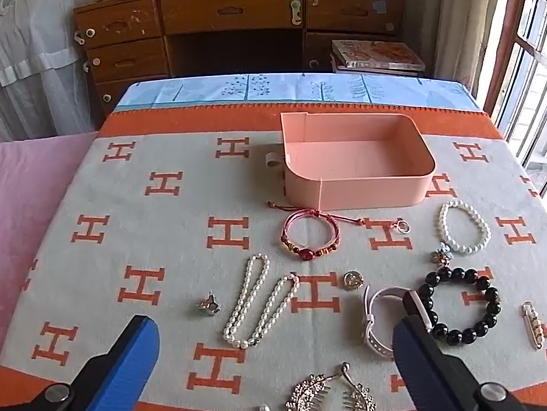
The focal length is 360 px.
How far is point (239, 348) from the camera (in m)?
0.301
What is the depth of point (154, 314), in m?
0.323
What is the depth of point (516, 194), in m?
0.420
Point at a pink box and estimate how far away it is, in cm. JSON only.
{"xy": [342, 160], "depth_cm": 46.1}
